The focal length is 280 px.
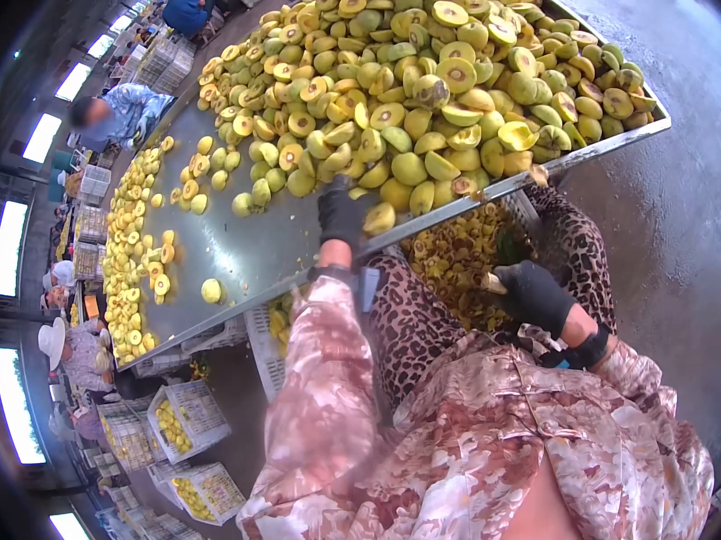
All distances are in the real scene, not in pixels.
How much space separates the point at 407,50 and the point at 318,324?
50.2 cm

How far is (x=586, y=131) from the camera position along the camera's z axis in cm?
33.7

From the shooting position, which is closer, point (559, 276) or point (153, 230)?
point (559, 276)

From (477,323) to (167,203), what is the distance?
1107 mm

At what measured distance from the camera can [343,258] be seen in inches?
15.88

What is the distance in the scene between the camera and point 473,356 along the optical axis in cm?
32.3

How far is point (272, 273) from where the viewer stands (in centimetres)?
59.8

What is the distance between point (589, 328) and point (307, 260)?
1.669 ft

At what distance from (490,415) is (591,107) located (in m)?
0.548

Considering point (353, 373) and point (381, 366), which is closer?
point (353, 373)

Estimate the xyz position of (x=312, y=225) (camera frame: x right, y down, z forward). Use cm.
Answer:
(-9.9, -9.1, 56.2)

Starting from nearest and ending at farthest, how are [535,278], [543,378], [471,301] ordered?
[543,378], [535,278], [471,301]

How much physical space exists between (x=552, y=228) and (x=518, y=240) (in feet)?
0.686

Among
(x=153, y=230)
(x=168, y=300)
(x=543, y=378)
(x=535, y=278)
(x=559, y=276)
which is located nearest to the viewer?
(x=543, y=378)

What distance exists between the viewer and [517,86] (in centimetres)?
34.1

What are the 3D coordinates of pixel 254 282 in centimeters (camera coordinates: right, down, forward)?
(-25.1, 2.9, 62.3)

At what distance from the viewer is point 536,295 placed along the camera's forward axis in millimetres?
296

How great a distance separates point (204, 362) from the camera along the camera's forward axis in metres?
1.197

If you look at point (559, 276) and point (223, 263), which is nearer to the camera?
point (559, 276)

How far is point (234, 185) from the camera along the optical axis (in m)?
0.728

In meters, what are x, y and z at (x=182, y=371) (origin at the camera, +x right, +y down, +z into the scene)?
(-0.996, 0.556, 1.227)

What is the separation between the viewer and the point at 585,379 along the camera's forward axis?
21.0 centimetres

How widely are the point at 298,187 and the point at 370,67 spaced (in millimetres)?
295
